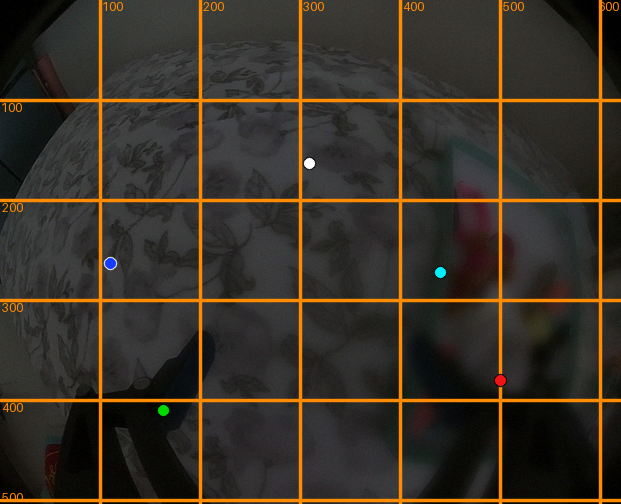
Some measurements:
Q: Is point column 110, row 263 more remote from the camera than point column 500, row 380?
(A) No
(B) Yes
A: (B) Yes
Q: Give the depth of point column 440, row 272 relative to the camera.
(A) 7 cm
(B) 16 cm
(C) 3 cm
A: (B) 16 cm
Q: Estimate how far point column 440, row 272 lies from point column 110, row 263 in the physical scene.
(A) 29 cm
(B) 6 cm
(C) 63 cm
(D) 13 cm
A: (A) 29 cm
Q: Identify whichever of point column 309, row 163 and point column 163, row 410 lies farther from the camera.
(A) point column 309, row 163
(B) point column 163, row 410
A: (A) point column 309, row 163
